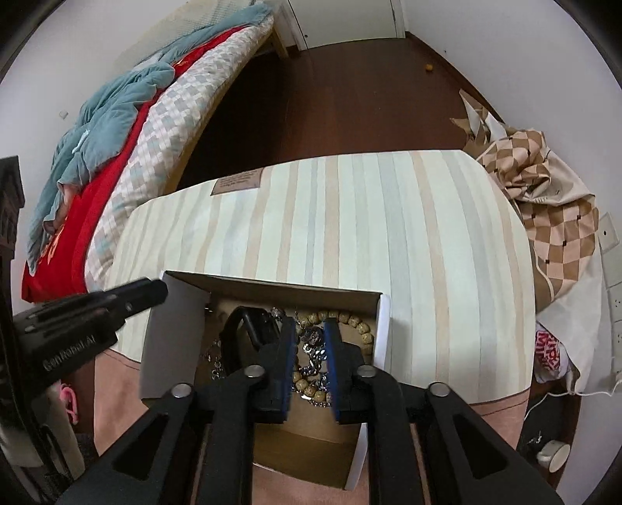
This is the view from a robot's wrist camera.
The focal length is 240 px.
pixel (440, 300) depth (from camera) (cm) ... 17.3
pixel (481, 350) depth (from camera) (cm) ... 14.8
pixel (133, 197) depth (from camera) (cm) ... 37.8
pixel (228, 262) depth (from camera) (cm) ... 24.3
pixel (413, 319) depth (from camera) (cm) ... 17.5
